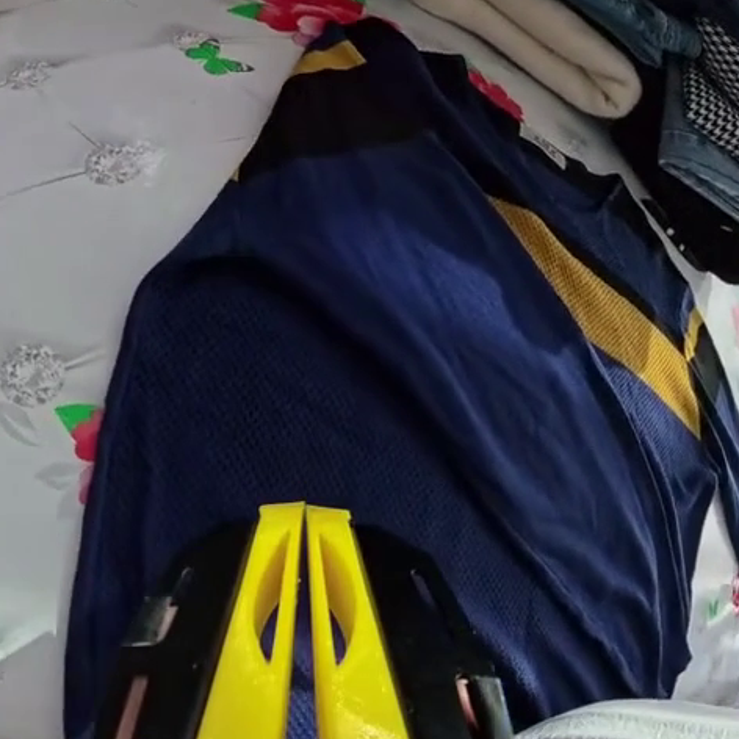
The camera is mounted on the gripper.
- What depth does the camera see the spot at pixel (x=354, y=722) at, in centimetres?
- 5.4 cm
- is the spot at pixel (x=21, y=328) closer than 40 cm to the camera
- yes
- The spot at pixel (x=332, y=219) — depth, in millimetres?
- 280 mm
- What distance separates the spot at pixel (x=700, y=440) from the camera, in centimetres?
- 44.7 cm
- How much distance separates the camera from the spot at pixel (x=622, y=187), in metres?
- 0.498 m
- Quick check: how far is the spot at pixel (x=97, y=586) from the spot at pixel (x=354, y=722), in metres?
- 0.177 m
